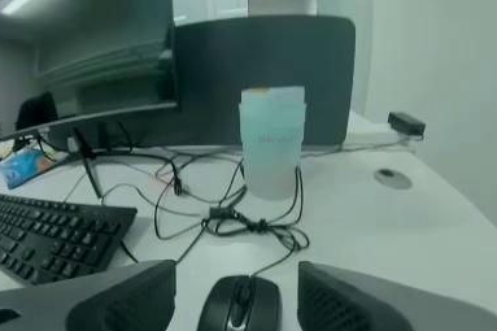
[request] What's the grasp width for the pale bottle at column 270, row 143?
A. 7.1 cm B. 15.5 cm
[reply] A
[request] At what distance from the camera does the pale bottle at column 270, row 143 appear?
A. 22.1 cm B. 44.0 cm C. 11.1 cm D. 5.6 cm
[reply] A
